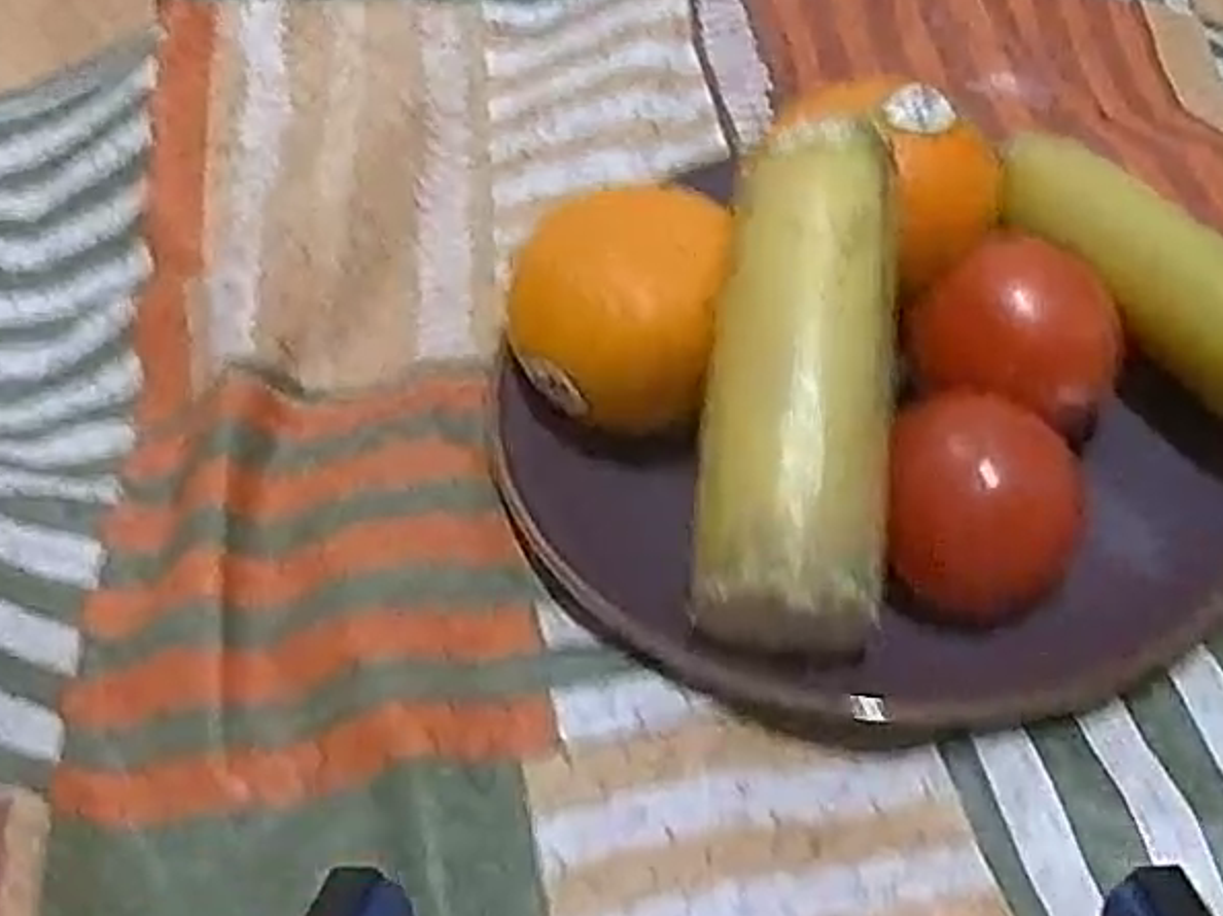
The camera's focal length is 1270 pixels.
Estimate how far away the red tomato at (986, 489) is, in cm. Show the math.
Actual size ≈ 4.8 cm
Edge pixels: (986, 394), (986, 624)
Size in pixels = 624 - 394 = 230 px
Depth = focal length · actual size / size in pixels = 1270 · 4.8 / 230 = 26.5 cm
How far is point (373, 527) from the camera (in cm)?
27.5
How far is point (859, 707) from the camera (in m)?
0.24
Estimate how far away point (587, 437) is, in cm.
29.2
